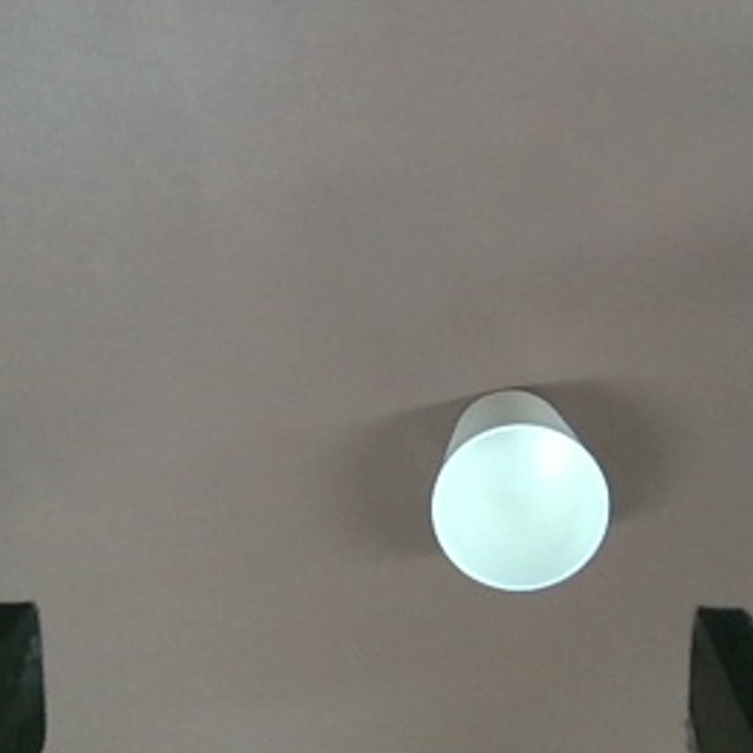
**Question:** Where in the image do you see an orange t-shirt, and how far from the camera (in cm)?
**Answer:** I can't answer that: there isn't an orange t-shirt in the photo.

**Question:** 6 cm: is the cup wider than that? Reply YES or NO.
**Answer:** YES

